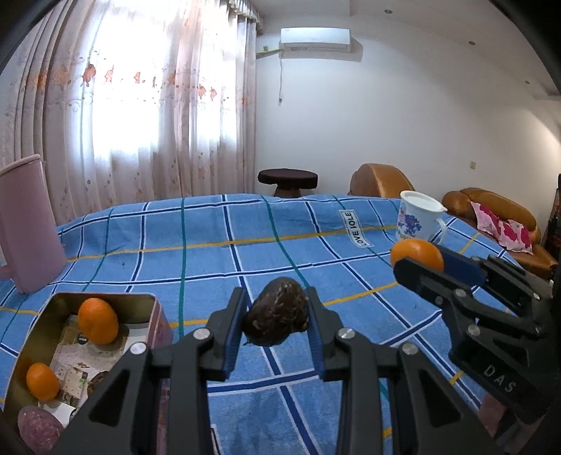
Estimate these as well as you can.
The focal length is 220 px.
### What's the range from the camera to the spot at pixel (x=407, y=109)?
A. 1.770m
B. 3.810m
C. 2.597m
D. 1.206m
A.

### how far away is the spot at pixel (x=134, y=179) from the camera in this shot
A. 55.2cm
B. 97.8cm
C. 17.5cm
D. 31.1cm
B.

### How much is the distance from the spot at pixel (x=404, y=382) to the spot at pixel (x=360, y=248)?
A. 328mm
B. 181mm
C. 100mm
A.

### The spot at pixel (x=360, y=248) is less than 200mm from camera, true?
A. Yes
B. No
B.

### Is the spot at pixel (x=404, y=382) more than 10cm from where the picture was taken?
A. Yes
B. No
B.

